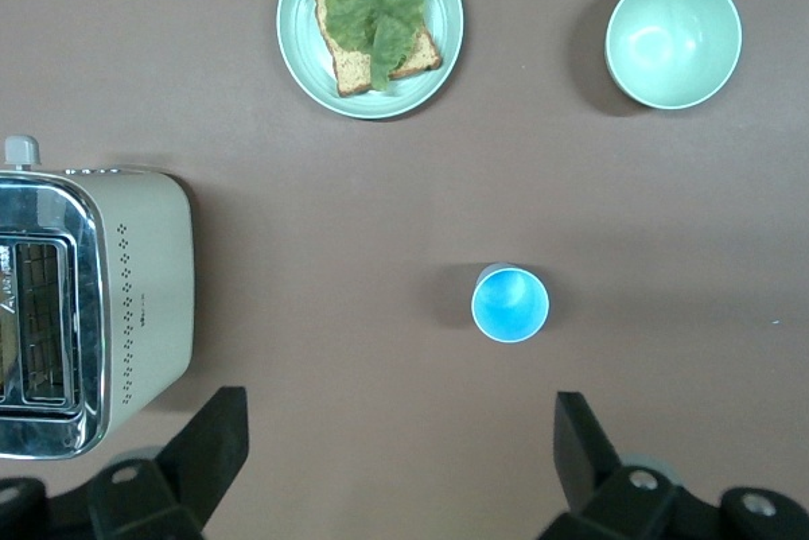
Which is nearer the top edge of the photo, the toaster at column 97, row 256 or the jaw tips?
The toaster at column 97, row 256 is nearer the top of the photo than the jaw tips.
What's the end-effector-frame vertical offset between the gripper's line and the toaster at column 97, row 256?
Target offset 0.010 m up.
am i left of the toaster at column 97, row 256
no
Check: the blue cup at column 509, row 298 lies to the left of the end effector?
no
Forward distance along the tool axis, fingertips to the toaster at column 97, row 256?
0.271 m ahead.
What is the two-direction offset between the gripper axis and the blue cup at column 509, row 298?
The gripper should go 0.094 m right and 0.061 m down.
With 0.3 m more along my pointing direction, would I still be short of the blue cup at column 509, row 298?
yes
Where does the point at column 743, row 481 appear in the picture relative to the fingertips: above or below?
In the picture, the point at column 743, row 481 is below the fingertips.
